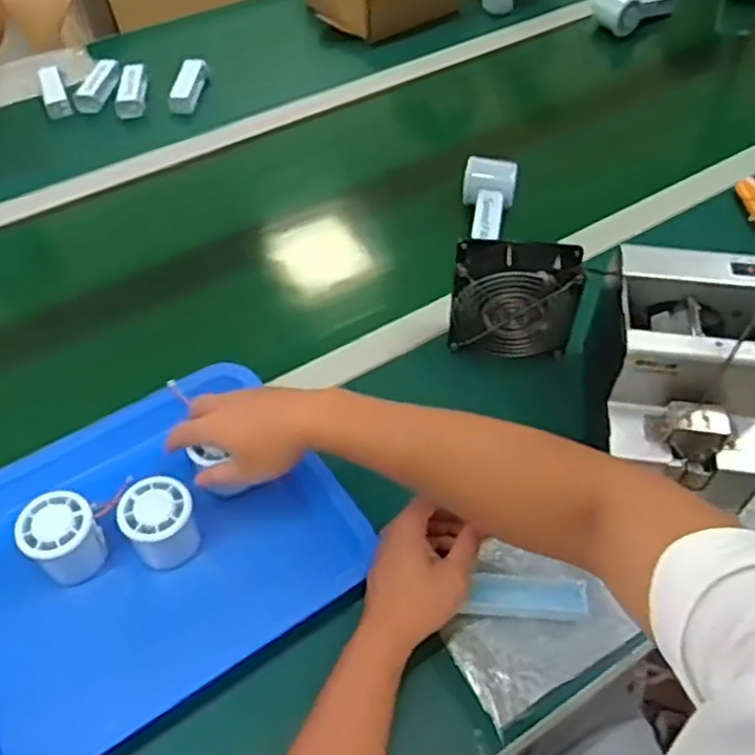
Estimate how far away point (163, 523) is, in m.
0.583
